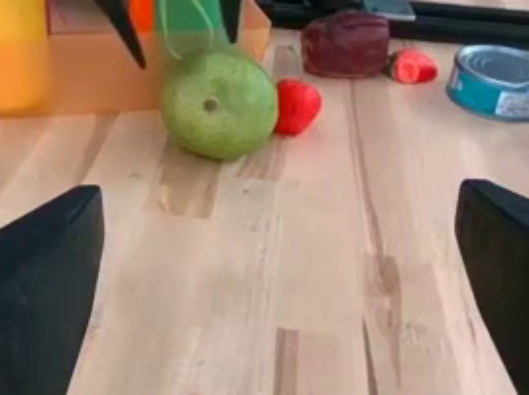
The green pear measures 77 mm across.
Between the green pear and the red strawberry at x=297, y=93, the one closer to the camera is the green pear.
